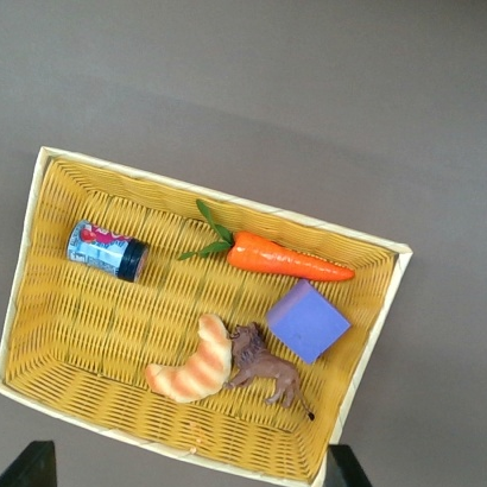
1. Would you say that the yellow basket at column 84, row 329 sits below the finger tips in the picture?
No.
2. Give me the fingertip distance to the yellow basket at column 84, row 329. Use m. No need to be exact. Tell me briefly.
About 0.42 metres straight-line.
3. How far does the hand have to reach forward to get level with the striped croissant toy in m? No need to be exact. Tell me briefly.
0.35 metres in the pointing direction.
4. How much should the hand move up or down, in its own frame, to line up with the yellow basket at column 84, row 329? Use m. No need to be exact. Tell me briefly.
Move 0.04 metres down.
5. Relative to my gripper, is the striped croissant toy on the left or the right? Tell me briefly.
I'm going with left.
